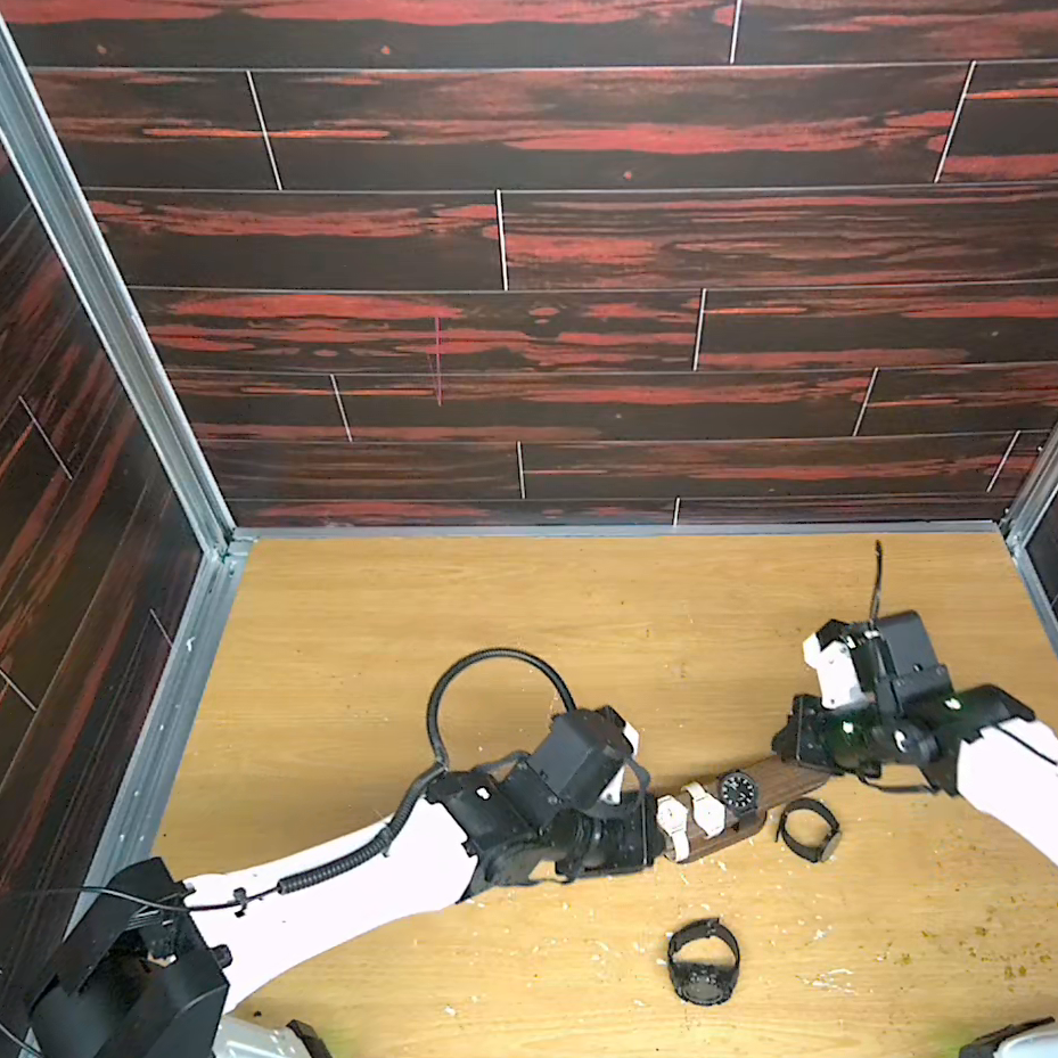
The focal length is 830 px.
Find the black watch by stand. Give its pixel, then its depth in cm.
(782, 831), 92.3 cm
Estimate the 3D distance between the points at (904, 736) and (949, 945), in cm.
36.1
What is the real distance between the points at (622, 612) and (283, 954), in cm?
73.2
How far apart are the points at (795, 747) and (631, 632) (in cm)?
38.6
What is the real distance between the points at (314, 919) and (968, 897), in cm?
71.1
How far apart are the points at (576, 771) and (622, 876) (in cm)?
14.1
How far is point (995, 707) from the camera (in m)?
0.61
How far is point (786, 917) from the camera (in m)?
0.88
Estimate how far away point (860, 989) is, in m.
0.83
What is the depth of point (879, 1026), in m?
0.81
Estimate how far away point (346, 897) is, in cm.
49.3
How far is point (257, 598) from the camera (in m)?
1.15
